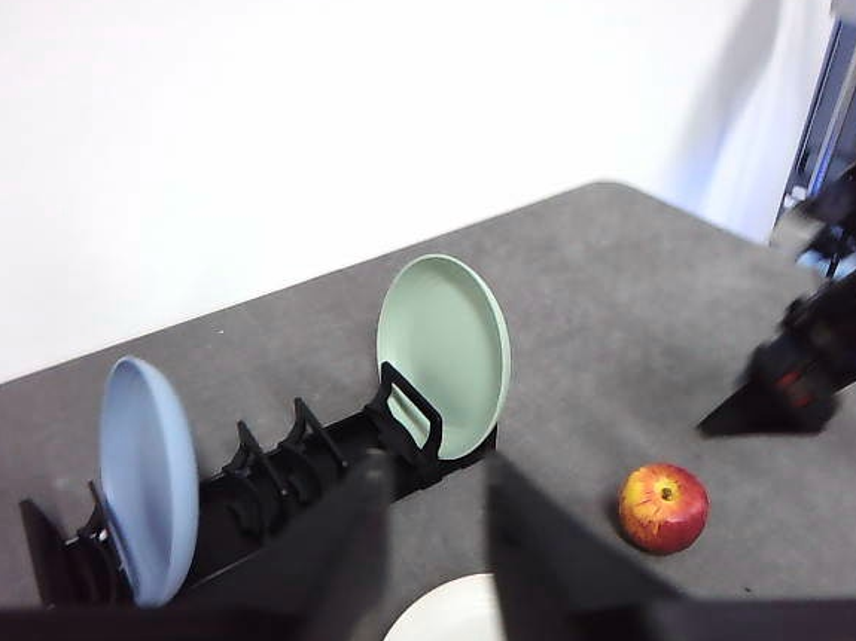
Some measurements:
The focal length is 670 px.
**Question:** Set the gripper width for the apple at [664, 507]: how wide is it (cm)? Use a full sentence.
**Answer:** The breadth of the apple at [664, 507] is about 7.4 cm.

